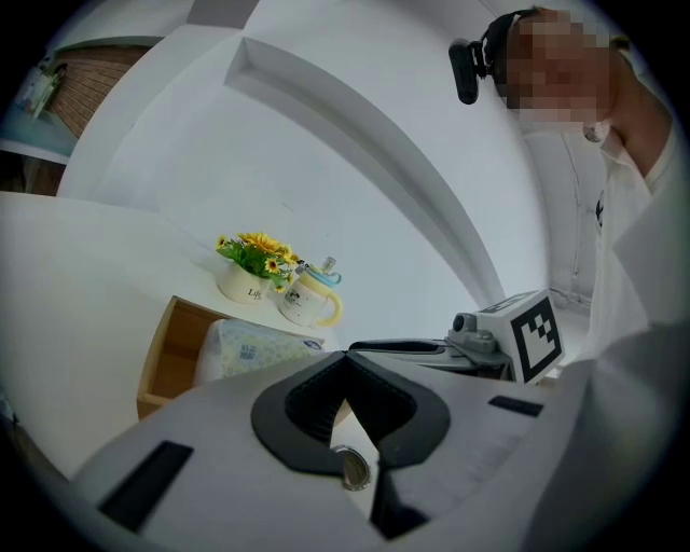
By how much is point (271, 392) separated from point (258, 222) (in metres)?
0.578

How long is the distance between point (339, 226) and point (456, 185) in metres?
0.522

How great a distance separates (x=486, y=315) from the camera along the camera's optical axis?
0.125 metres

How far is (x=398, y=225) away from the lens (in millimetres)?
680

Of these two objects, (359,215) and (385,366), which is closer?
(385,366)

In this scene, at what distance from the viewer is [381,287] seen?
72.0 centimetres

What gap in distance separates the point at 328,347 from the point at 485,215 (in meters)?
0.940

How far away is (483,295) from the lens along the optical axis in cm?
103.7

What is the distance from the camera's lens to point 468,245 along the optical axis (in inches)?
30.53

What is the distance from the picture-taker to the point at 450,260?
826 millimetres

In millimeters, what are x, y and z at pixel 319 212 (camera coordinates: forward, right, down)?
(572, -92, -226)

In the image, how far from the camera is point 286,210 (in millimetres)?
536

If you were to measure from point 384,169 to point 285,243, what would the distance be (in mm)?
502

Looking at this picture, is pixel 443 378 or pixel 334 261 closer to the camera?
pixel 443 378

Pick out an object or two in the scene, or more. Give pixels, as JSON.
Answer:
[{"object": "holder", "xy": [163, 361]}]

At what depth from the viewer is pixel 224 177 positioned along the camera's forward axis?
1.452 ft

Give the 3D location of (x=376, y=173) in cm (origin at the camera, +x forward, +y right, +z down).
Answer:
(59.8, 13.2, -41.6)

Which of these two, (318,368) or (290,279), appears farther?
(290,279)
